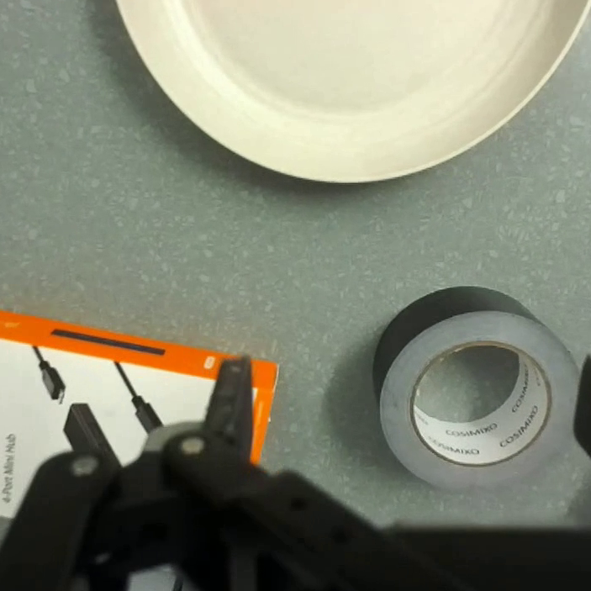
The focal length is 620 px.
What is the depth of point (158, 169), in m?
0.379
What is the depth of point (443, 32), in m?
0.345
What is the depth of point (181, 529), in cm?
11.6
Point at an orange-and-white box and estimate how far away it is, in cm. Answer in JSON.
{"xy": [57, 381], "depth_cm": 37.4}
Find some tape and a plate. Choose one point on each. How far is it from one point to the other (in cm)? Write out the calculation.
Tape: pixel (464, 455), depth ≈ 38.9 cm
Plate: pixel (348, 89), depth ≈ 35.5 cm
Difference in the image plane ≈ 23.2 cm
Depth difference = 38.9 - 35.5 = 3.4 cm
Straight-line distance = √(difference in the image plane² + depth difference²) = √(23.2² + 3.4²) = 23.4 cm
